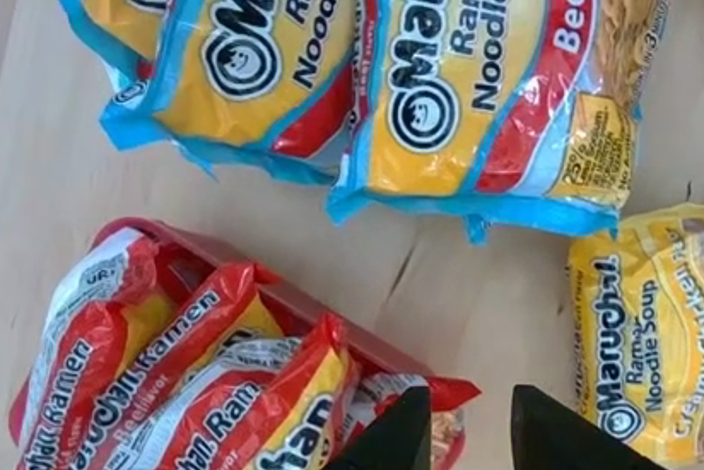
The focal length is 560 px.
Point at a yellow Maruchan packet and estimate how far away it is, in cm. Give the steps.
Position in the image: (682, 287)
Edge pixels: (681, 205), (700, 459)
Apparent span = √((700 - 681)² + (459 - 205)²) = 255 px
Real span ≈ 12.9 cm
Distance = focal length × real span / apparent span = 560 × 12.9 / 255 = 28.3 cm
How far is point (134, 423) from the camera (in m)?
0.204
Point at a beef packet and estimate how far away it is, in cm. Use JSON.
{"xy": [238, 440], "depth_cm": 17.1}
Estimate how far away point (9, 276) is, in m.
0.311
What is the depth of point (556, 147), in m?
0.190
